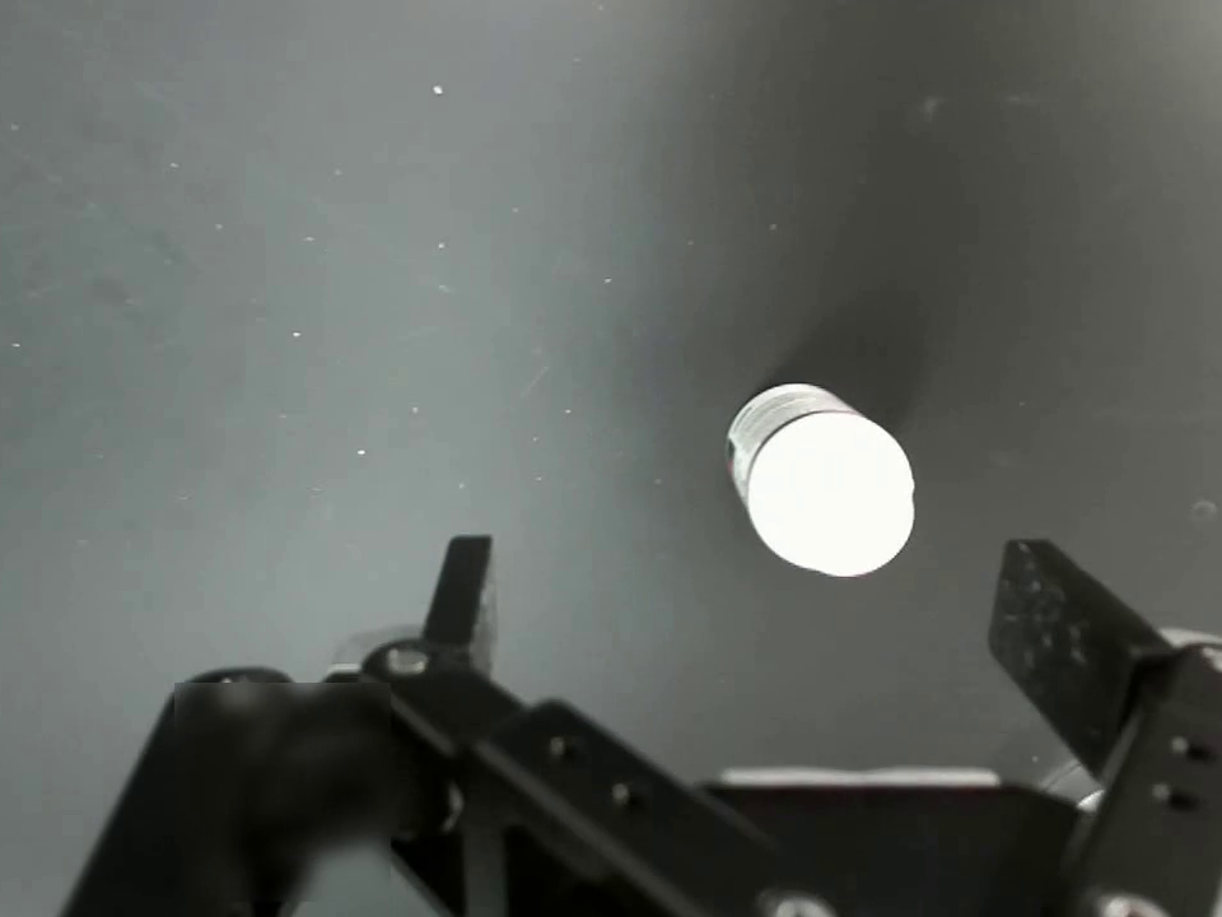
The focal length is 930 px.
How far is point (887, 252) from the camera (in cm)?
37.8
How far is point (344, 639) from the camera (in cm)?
42.5
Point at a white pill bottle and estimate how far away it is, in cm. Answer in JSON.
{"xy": [825, 487], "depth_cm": 31.7}
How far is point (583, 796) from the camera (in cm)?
8.4
